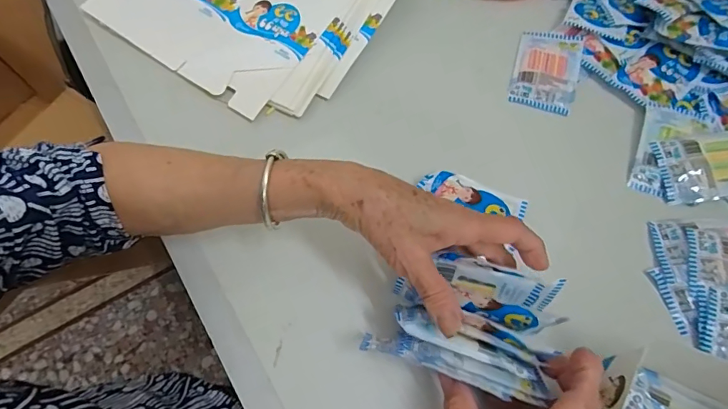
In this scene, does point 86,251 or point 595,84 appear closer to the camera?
point 86,251

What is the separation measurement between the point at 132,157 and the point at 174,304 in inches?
31.77

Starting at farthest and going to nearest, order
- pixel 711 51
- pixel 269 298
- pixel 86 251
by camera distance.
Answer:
pixel 711 51 → pixel 269 298 → pixel 86 251

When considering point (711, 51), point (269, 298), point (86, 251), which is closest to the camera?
point (86, 251)

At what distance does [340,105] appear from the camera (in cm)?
46.8

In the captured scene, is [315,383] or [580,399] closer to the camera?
[580,399]

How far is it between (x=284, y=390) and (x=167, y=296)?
0.776 meters

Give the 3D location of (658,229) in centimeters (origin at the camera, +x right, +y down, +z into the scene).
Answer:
(26.7, 2.2, 41.3)

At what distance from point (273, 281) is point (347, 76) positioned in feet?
0.740

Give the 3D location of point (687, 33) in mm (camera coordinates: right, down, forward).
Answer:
(333, -176, 468)

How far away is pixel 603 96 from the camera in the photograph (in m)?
0.476

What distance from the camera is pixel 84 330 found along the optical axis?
3.226 ft

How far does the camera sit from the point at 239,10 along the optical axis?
49.7 centimetres

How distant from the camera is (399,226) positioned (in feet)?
0.926

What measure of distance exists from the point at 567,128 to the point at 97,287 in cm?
102.1

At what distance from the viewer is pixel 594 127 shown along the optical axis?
1.507 feet

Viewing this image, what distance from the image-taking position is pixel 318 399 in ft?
1.149

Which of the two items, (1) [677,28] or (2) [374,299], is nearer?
(2) [374,299]

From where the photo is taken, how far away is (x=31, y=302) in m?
0.995

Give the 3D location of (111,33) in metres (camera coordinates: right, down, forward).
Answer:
(-0.276, -0.186, 0.496)

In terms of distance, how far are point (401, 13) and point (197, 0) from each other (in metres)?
0.226

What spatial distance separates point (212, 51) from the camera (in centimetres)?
48.2

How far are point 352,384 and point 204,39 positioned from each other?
0.379m
